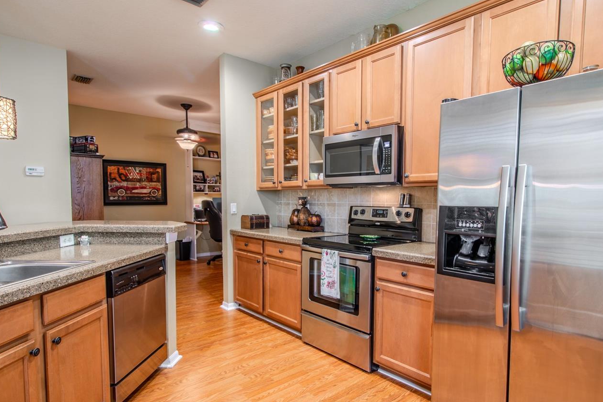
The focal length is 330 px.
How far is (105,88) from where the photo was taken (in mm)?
4875

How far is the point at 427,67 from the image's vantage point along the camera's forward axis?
7.75 ft

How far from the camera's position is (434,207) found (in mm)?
2592

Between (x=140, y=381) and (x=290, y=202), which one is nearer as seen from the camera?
(x=140, y=381)

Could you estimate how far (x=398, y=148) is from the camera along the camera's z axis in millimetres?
2524

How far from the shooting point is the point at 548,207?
1422 millimetres

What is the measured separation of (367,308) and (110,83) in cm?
464

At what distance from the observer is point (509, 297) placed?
1.51 meters

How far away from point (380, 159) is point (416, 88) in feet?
1.84

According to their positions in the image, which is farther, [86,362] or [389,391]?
[389,391]

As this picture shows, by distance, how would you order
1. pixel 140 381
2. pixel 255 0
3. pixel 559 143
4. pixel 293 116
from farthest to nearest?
1. pixel 293 116
2. pixel 255 0
3. pixel 140 381
4. pixel 559 143

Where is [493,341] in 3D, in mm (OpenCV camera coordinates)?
(946, 694, 1573)

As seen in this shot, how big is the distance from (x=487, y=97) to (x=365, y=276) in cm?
133

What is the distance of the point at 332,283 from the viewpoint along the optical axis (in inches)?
99.6

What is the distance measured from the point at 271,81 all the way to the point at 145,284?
297 cm

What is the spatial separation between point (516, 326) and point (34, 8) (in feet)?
13.5

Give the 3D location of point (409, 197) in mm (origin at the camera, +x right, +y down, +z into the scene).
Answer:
(911, -25, 2765)

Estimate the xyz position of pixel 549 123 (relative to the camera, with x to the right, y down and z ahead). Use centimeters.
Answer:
(108, -33, 144)

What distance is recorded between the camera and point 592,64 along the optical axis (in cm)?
171

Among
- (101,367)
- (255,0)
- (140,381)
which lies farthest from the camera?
(255,0)

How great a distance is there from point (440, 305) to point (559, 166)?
88 centimetres

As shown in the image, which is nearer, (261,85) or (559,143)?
(559,143)

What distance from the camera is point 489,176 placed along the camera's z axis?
5.24 feet
